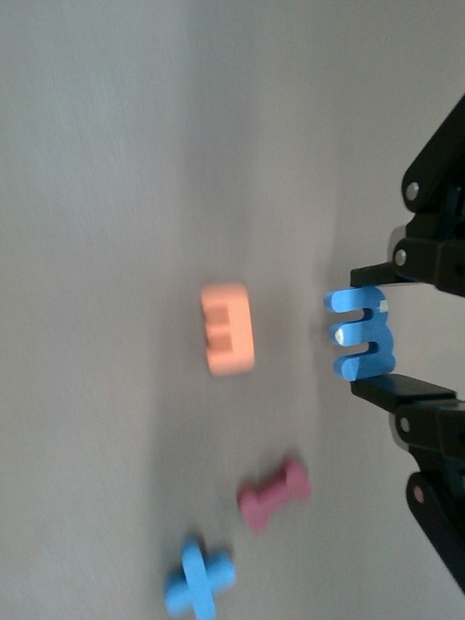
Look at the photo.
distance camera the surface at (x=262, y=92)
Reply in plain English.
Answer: Measured from the camera, the surface at (x=262, y=92) is 6.8 inches away.
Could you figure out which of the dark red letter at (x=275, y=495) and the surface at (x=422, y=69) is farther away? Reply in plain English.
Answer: Comparing how far the dark red letter at (x=275, y=495) and the surface at (x=422, y=69) are from the camera, the farther is the surface at (x=422, y=69).
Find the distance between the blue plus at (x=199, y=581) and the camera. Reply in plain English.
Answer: Looking through the camera, the blue plus at (x=199, y=581) is about 6.0 inches away.
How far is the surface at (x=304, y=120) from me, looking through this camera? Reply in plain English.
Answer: The z-distance from the camera to the surface at (x=304, y=120) is 7.0 inches.
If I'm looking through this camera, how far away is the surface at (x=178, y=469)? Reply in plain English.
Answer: The z-distance from the camera to the surface at (x=178, y=469) is 6.3 inches.
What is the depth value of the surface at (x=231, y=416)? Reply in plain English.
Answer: In camera coordinates, the surface at (x=231, y=416) has a depth of 6.5 inches.
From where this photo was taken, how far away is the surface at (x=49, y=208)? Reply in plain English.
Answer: The range from the camera to the surface at (x=49, y=208) is 5.9 inches.
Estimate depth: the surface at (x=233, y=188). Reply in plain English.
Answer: The distance between the lens and the surface at (x=233, y=188) is 6.6 inches.
